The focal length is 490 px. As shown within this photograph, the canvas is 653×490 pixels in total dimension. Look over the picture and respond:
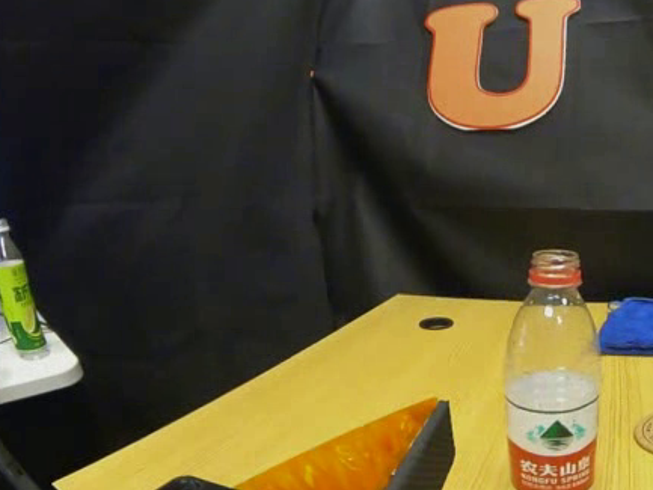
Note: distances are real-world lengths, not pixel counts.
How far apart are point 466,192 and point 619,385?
476mm

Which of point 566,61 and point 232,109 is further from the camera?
point 232,109

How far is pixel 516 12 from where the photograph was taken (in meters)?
0.72

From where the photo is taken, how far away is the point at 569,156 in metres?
0.68

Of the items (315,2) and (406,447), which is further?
(315,2)

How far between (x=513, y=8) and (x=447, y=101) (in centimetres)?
23.3

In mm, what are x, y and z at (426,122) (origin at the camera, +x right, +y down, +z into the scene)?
(171, -249, 837)

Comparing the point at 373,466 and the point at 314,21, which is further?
the point at 314,21

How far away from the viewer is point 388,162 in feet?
2.92

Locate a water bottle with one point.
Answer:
[552,389]

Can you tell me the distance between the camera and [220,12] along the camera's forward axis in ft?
2.77

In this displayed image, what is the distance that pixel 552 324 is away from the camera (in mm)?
228

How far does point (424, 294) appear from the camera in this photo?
92.9 centimetres

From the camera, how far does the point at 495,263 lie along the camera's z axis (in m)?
0.81

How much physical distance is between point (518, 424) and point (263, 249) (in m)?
0.73

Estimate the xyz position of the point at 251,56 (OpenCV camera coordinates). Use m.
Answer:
(-0.181, -0.390, 0.882)

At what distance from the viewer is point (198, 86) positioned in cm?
84.7

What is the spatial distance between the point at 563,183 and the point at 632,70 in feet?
0.80
